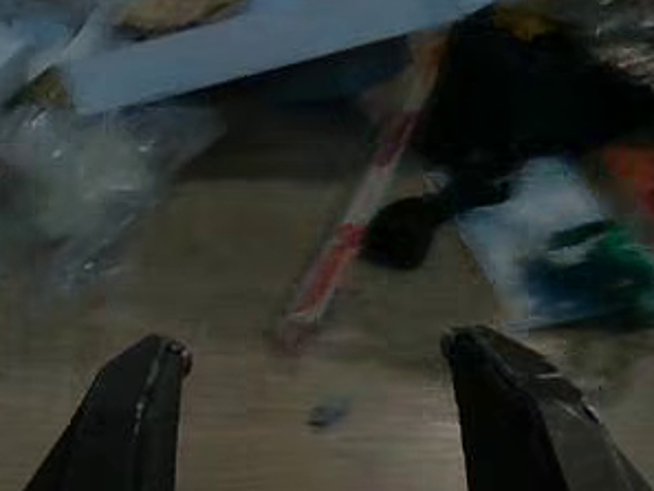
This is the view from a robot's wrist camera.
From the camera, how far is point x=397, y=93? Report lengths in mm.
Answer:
I'd estimate 353 millimetres.
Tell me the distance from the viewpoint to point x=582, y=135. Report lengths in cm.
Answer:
I'd say 32.5 centimetres.
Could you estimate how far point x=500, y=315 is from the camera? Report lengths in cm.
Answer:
25.4 centimetres from the camera.
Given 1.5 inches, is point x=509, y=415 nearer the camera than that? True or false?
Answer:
False
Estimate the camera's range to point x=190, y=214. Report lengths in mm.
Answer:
The camera is 278 millimetres from point x=190, y=214.
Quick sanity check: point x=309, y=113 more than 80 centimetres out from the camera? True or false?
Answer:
False
